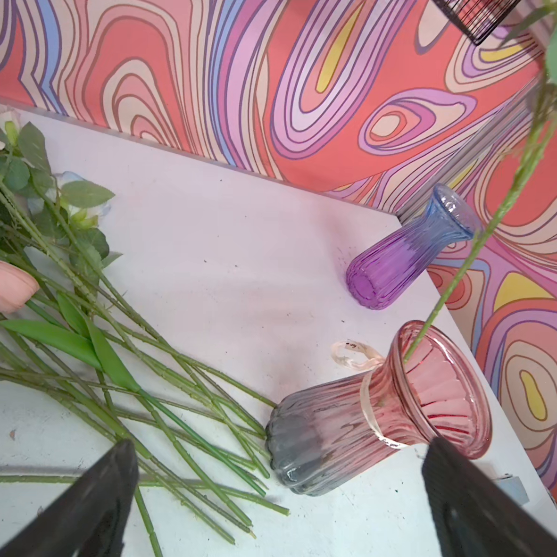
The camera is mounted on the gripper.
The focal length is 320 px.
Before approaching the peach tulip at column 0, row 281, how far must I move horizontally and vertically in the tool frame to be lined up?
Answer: 0.217 m to the left; 0.025 m down
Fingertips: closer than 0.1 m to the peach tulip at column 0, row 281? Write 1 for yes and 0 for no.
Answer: 0
